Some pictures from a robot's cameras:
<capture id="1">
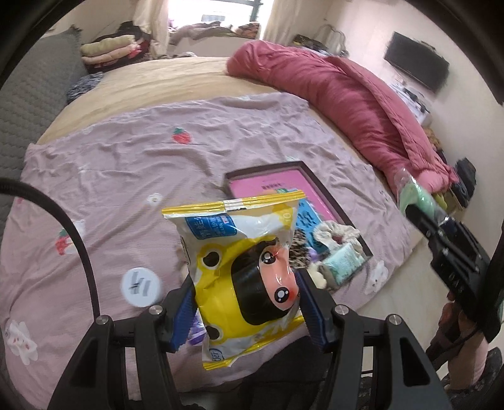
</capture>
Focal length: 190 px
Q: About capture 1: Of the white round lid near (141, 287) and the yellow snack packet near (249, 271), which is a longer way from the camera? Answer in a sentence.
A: Measured from the camera, the farther of the white round lid near (141, 287) and the yellow snack packet near (249, 271) is the white round lid.
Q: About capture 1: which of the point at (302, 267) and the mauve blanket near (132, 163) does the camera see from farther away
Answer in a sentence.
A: Between the point at (302, 267) and the mauve blanket near (132, 163), the more distant from the lens is the mauve blanket near (132, 163).
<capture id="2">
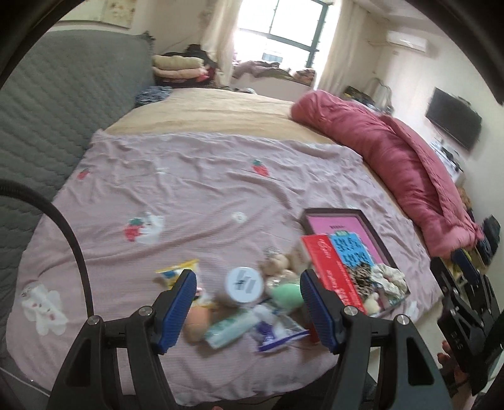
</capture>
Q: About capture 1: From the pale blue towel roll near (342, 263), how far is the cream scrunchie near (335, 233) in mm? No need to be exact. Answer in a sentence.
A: The distance separating the pale blue towel roll near (342, 263) and the cream scrunchie near (335, 233) is roughly 98 mm.
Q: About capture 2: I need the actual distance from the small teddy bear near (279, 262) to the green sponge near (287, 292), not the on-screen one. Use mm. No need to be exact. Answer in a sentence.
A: Measured in 3D, the distance from the small teddy bear near (279, 262) to the green sponge near (287, 292) is 68 mm.
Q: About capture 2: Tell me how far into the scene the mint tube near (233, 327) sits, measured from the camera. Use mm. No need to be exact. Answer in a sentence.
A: The mint tube near (233, 327) appears at a camera distance of 231 mm.
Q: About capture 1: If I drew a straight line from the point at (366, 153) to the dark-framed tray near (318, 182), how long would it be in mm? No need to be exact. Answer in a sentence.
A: Measured point to point, the point at (366, 153) and the dark-framed tray near (318, 182) are 371 mm apart.
